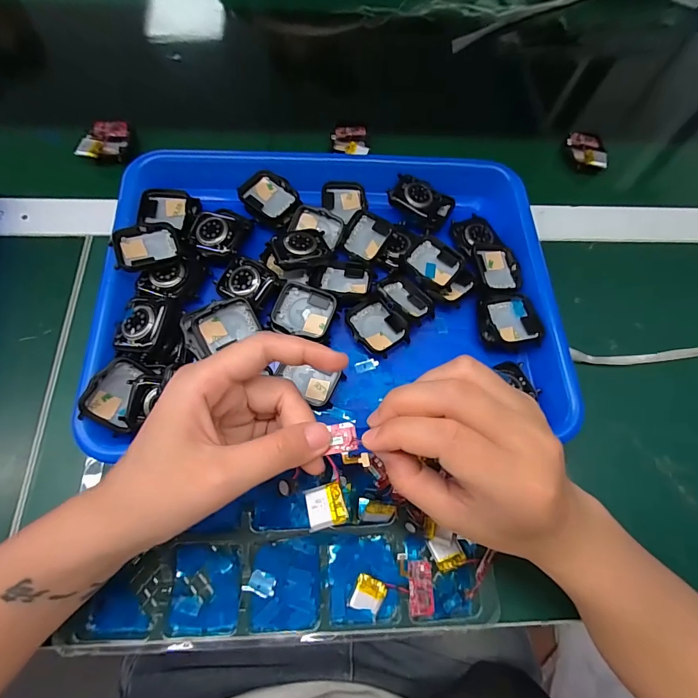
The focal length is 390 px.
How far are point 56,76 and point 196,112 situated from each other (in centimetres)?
61.1

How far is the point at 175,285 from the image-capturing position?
27.8cm

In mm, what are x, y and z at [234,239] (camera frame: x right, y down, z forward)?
(-86, -83, 294)

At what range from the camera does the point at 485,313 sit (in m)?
0.292

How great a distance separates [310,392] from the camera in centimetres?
27.7

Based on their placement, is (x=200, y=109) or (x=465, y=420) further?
(x=200, y=109)

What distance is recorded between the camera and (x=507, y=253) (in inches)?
12.53

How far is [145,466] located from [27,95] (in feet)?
5.290

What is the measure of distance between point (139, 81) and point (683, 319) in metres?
1.959

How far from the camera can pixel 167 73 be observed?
162.8 cm

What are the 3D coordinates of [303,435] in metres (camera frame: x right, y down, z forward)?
(-0.021, 0.040, 0.184)

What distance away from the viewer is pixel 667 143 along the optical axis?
753 millimetres

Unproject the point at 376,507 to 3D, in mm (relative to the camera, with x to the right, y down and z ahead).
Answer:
(18, 100, 247)

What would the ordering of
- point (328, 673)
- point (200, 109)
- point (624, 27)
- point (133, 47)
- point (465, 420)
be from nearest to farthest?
point (465, 420)
point (328, 673)
point (624, 27)
point (133, 47)
point (200, 109)

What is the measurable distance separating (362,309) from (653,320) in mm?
305

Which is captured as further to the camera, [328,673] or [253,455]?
[328,673]

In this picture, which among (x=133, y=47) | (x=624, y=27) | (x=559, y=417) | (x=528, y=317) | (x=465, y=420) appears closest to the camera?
(x=465, y=420)

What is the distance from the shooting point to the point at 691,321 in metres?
0.365

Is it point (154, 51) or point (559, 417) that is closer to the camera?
point (559, 417)

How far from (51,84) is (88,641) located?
163.6 cm

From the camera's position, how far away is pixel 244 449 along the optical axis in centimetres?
17.5

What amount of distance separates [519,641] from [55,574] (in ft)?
1.407

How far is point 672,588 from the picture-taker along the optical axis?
20.6 cm
